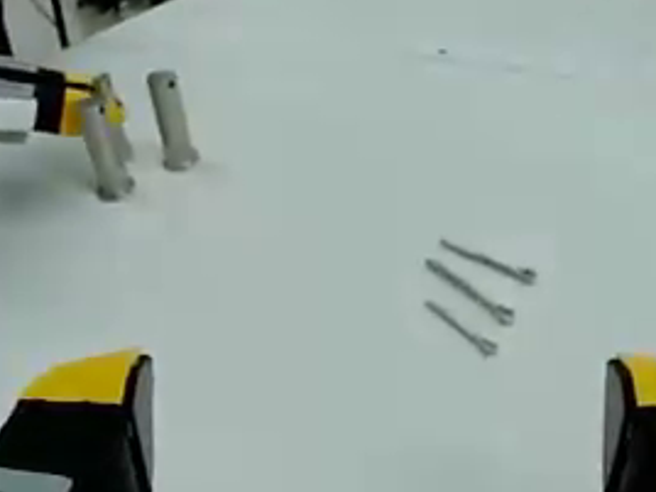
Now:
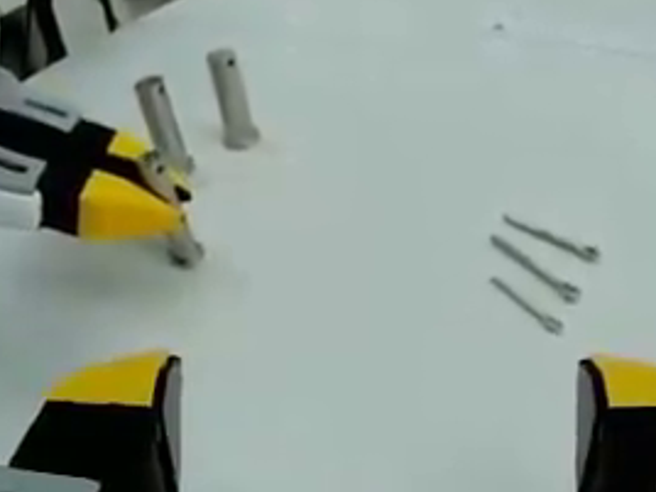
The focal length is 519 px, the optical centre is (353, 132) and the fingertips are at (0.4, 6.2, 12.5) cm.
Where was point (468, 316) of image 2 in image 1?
[403, 339]
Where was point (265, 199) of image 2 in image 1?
[205, 220]
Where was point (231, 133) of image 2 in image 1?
[170, 154]
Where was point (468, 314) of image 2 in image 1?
[403, 336]
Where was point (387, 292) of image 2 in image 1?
[323, 314]
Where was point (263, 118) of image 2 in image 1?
[201, 141]
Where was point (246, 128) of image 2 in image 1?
[185, 150]
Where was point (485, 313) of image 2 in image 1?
[422, 335]
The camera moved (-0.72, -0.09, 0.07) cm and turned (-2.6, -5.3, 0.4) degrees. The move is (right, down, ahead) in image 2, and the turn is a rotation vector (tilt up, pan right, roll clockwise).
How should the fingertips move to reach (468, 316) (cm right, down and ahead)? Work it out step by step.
Same point in image 1: (403, 339)
Lens distortion: too large to triangulate
Estimated depth ≈ 20.3 cm
Right of the camera ≈ 4.8 cm
Down from the camera ≈ 7.7 cm
Offset = (right, down, depth) - fingertips = (4.8, 7.7, 20.3) - (0.4, 6.2, 12.5) = (4.4, 1.5, 7.8) cm
Would closing now pinch that exact spot? no
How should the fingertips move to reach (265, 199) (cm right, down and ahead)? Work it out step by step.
Same point in image 1: (205, 220)
Lens distortion: small
Corrected for the turn = (205, 220) rotated by (2.6, 5.3, -0.4) degrees = (257, 195)
Shift in x = 257 - 265 = -8 px, too small to triangulate
Estimated depth ≈ 28.9 cm
Right of the camera = (x - centre x) × depth / focal length = (265 - 353) × 28.9 / 519 = -4.9 cm
Down from the camera = (y - centre y) × depth / focal length = (199 - 132) × 28.9 / 519 = 3.7 cm
Offset = (right, down, depth) - fingertips = (-4.9, 3.7, 28.9) - (0.4, 6.2, 12.5) = (-5.3, -2.5, 16.4) cm
Would closing now pinch that exact spot? no
